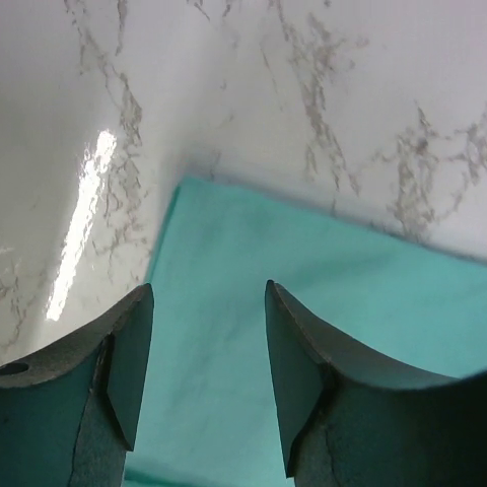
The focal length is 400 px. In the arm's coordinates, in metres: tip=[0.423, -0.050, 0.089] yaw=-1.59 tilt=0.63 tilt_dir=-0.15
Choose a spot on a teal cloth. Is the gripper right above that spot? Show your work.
Teal cloth: at (447, 315)
Going straight down, the gripper lands at: (195, 245)
Gap right in the image ~ 0.159 m
Gap up in the image ~ -0.051 m
Image right, in the arm's axes = (cos(yaw), sin(yaw)) = (cos(-1.59), sin(-1.59)) = (-0.019, -1.000)
Image up, in the arm's axes = (-sin(yaw), cos(yaw)) = (1.000, -0.019)
Move = gap right * image right + gap up * image up = 0.159 * (-0.019, -1.000) + (-0.051) * (1.000, -0.019) = (-0.054, -0.158) m
Target = tip + move = (0.423, -0.050) + (-0.054, -0.158) = (0.369, -0.208) m
Length of the move = sqrt((-0.054)**2 + (-0.158)**2) = 0.167 m
Lined up (within 0.02 m)? 0.167 >= 0.02, so no
